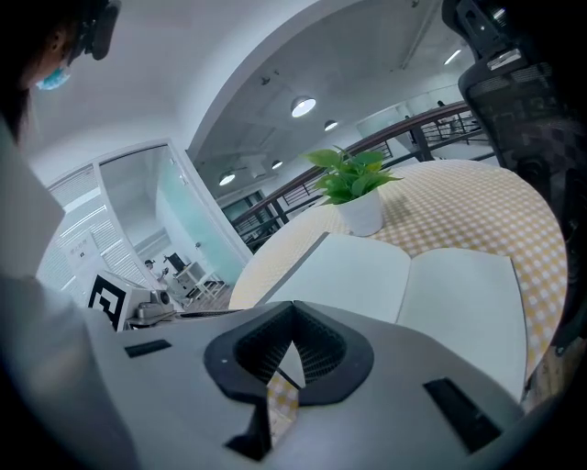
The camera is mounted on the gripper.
Input: Which is farther out, the spot at pixel (342, 180) or the spot at pixel (322, 335)? Format: JSON
Output: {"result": "spot at pixel (342, 180)"}
Input: What distance separates the spot at pixel (193, 198) from the spot at pixel (193, 146), in m? Format: JSON
Output: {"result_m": 0.7}
Input: checking depth order, the spot at pixel (377, 115) or the spot at pixel (193, 198) nearer the camera? Format: JSON
Output: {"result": "spot at pixel (193, 198)"}
Input: how far between the spot at pixel (377, 115) and the spot at pixel (322, 335)
Report lengths in m. Format: JSON
Output: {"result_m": 6.0}
